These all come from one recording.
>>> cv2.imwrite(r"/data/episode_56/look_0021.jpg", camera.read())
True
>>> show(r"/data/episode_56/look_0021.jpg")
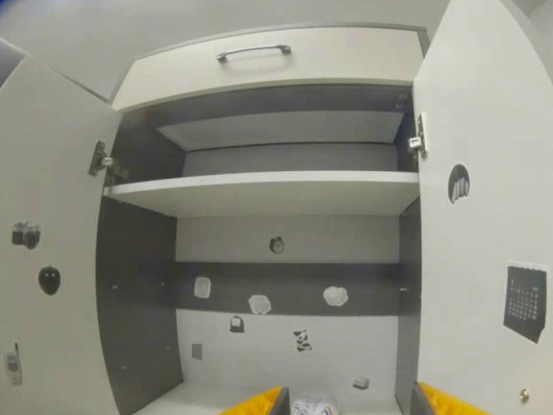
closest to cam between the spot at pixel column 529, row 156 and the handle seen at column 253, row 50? the spot at pixel column 529, row 156
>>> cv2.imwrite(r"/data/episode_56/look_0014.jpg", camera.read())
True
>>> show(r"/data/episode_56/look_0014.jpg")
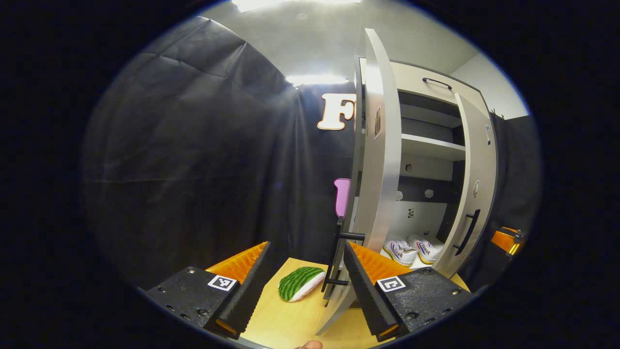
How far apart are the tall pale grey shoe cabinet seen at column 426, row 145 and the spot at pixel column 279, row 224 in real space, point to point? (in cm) 79.8 centimeters
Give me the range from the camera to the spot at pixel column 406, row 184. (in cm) 57.2 centimeters
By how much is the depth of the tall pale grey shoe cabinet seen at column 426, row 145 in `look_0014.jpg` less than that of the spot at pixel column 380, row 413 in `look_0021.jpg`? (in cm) 6.0 centimeters
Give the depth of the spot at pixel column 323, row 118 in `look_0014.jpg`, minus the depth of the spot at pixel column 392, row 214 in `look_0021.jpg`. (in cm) 24.0 centimeters
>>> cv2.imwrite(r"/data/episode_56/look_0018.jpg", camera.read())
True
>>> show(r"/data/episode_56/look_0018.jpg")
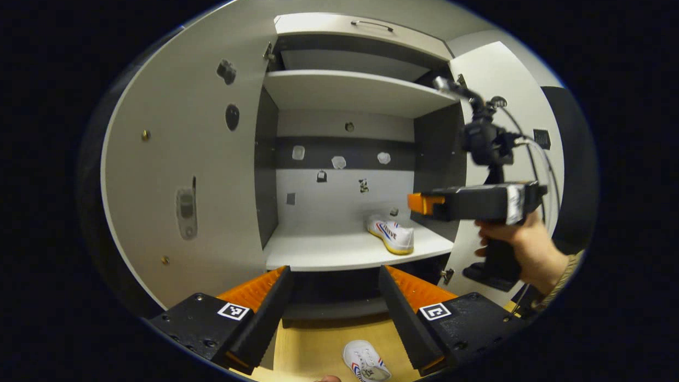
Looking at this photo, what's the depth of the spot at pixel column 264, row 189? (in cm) 40.8 centimeters
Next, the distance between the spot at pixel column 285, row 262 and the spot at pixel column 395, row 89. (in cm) 50.3 centimeters
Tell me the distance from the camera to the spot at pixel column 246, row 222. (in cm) 23.5 centimeters
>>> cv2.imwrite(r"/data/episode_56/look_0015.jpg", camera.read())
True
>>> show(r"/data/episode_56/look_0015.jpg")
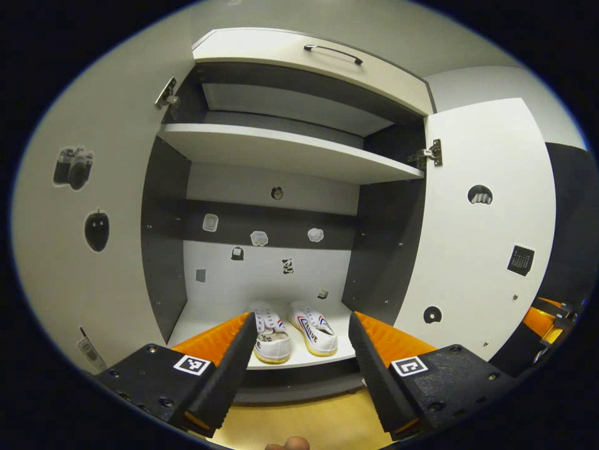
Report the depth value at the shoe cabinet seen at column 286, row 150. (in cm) 32.1 centimeters
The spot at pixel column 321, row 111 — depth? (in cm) 42.0 centimeters
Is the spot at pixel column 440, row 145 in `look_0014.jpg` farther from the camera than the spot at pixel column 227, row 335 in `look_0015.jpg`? yes
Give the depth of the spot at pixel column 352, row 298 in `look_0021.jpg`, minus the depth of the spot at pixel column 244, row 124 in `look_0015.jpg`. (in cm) 11.8 centimeters
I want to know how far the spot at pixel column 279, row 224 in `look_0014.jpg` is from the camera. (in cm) 80.6 centimeters
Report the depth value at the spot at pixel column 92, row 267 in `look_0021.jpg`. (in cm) 40.3 centimeters
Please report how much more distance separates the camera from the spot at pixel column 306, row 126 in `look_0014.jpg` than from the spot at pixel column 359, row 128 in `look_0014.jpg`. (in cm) 54.5 centimeters
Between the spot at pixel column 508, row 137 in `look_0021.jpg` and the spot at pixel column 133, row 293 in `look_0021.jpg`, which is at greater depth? the spot at pixel column 133, row 293 in `look_0021.jpg`
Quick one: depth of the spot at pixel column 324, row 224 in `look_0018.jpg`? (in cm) 57.3 centimeters
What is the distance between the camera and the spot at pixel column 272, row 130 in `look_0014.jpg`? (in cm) 68.5 centimeters
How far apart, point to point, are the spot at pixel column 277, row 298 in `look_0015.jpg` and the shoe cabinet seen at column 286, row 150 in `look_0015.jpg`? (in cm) 46.1 centimeters
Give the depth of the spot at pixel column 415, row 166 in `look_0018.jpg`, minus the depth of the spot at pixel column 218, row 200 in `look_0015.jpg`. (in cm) 7.8 centimeters
